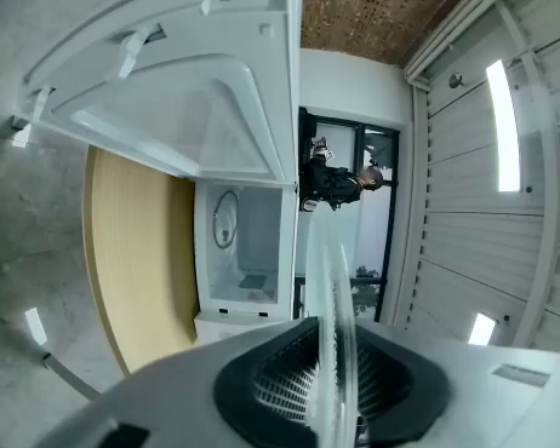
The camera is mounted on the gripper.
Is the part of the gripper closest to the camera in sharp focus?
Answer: No, the nearest part of the gripper looks blurry.
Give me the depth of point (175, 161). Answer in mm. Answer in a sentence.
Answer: From the viewpoint of this photo, point (175, 161) is 288 mm away.
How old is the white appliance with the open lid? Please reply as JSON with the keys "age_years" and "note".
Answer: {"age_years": null, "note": "The appliance's age can't be told from the photo."}
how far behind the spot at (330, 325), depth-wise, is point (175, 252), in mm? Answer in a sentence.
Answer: Point (175, 252) is more remote from the camera than the spot at (330, 325) by 292 mm.
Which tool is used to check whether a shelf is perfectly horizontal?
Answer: A spirit level
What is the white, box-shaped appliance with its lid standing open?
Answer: A chest freezer
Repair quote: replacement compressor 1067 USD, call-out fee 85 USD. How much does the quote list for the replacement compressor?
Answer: The replacement compressor is listed at 1067 USD.
